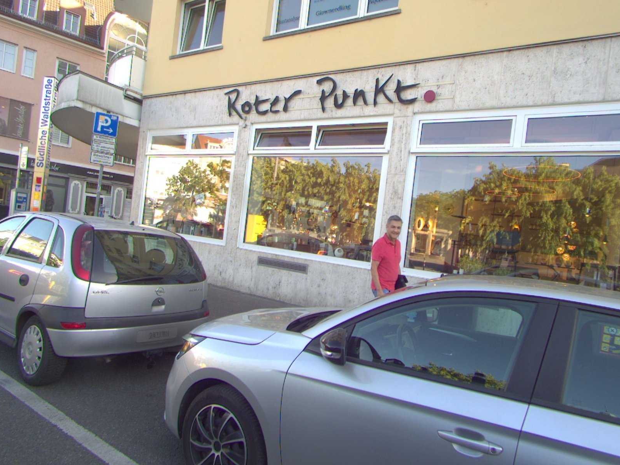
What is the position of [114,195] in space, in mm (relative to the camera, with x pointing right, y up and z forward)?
(-12924, 2329, 26099)

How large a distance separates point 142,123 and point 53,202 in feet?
59.4

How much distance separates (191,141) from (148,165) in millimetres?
1690

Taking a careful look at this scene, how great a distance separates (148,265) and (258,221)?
15.6 ft

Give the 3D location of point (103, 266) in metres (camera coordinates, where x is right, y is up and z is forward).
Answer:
(-1.78, -0.28, 3.40)

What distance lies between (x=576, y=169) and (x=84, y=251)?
6.87m

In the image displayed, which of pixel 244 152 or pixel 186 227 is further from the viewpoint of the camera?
pixel 186 227

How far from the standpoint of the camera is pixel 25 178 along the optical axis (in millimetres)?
27177

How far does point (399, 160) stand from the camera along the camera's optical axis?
21.1 feet

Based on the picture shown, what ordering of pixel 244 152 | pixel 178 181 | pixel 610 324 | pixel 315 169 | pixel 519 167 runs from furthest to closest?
pixel 315 169
pixel 178 181
pixel 244 152
pixel 519 167
pixel 610 324

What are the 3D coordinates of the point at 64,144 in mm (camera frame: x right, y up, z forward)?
(-15198, 5230, 24622)

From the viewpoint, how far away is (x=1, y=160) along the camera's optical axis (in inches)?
893

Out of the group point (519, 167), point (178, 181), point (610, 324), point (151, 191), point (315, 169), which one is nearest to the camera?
point (610, 324)

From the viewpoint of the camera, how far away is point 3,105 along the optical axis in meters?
22.7

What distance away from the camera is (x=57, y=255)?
350 cm

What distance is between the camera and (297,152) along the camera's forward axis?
24.9 feet

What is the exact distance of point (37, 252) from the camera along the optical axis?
383 cm

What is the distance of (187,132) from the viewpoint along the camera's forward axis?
953 cm

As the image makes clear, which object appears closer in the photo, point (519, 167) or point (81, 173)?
point (519, 167)

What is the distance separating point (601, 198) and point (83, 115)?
14651 mm

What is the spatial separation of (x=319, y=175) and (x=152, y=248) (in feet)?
44.2

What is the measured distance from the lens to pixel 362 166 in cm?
1277

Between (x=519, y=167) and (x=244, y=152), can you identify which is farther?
(x=244, y=152)
